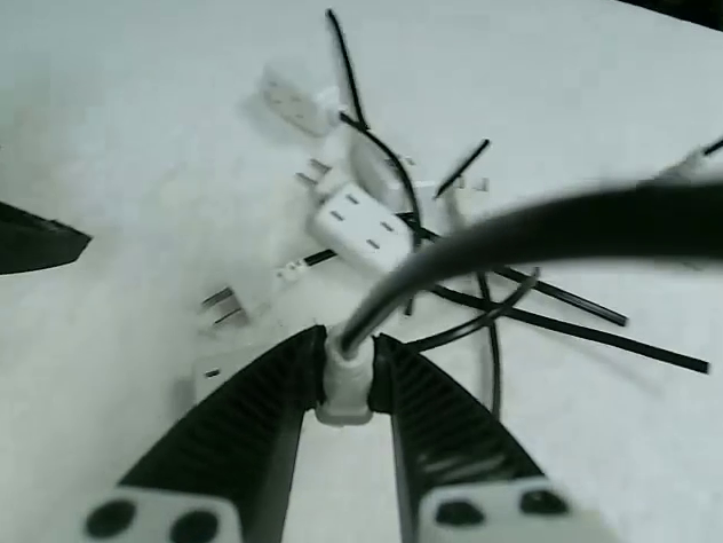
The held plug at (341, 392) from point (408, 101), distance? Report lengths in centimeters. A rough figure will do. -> About 23 cm.
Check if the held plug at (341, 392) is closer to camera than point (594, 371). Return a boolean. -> True
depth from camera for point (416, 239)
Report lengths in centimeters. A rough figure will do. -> About 25 cm.
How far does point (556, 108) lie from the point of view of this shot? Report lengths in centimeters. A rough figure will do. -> About 31 cm.
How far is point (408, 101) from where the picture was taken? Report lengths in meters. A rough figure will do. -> About 0.32 m.
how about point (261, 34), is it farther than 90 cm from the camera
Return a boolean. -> False
